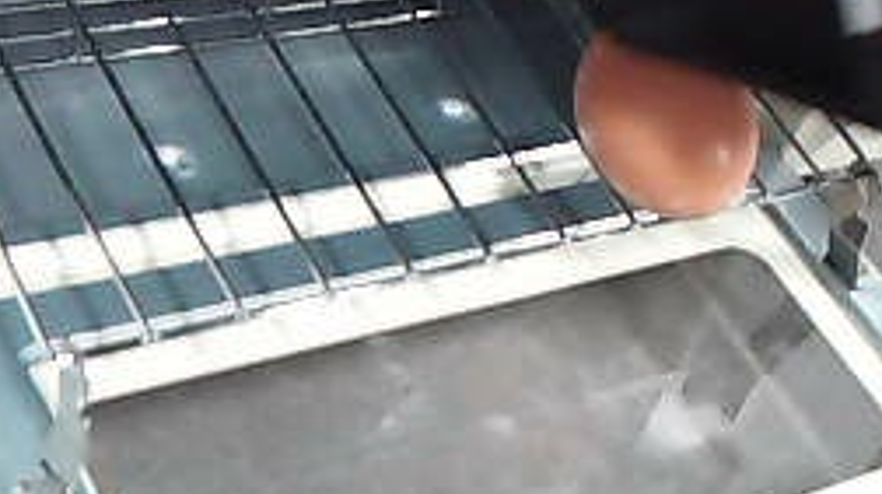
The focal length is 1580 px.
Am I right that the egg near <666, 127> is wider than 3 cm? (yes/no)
yes

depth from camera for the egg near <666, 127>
About 0.419 m.

